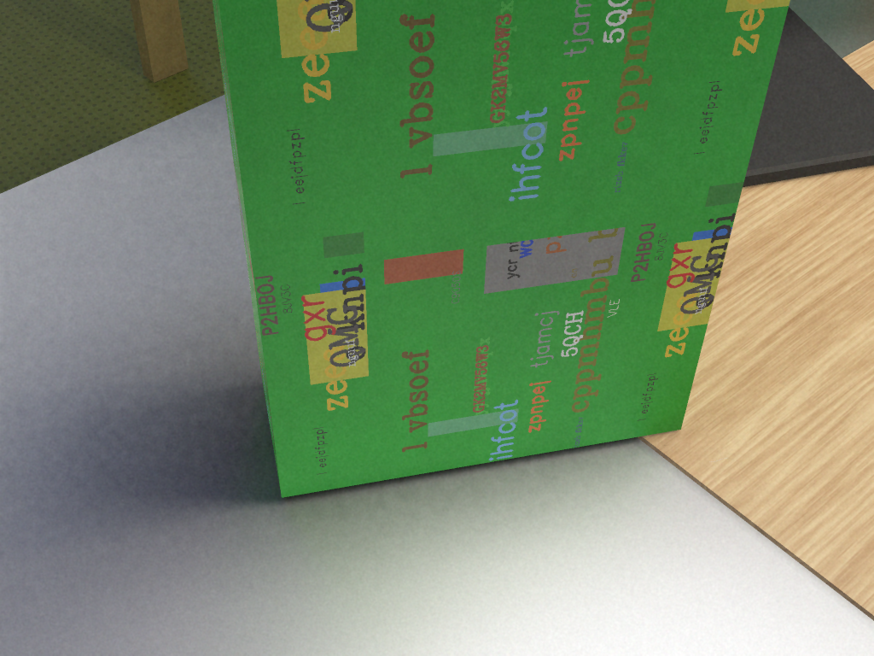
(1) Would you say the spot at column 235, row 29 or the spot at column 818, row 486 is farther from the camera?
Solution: spot at column 818, row 486
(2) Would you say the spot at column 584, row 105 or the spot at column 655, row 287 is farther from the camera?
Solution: spot at column 655, row 287
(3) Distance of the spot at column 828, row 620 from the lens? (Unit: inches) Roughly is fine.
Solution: 15
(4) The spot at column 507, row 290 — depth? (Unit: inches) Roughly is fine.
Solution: 14
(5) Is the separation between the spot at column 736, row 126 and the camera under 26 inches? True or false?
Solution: true
